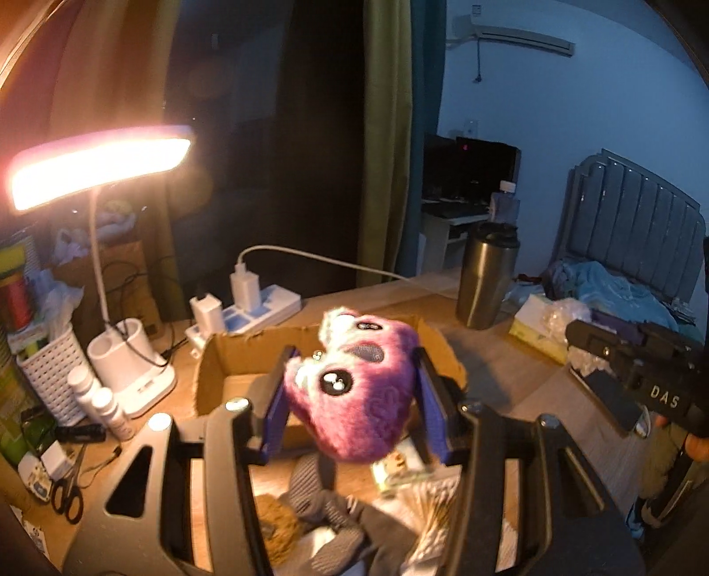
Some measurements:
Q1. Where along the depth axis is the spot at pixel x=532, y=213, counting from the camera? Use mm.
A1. 1645 millimetres

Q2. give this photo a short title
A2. gripper at work on a lamplit desk

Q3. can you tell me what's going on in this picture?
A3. a black gripper is holding a fuzzy pink and purple toy over a cluttered wooden desk with a cardboard box and a lit lamp, with a bed in the room behind.

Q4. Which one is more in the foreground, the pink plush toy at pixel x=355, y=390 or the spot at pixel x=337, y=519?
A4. the pink plush toy

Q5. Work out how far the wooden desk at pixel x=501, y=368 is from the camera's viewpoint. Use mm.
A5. 339 millimetres

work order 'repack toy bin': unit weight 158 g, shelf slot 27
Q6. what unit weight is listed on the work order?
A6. the unit weight listed is 158 g.

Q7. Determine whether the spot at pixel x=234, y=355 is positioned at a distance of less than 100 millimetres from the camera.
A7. no

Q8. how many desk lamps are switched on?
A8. just one

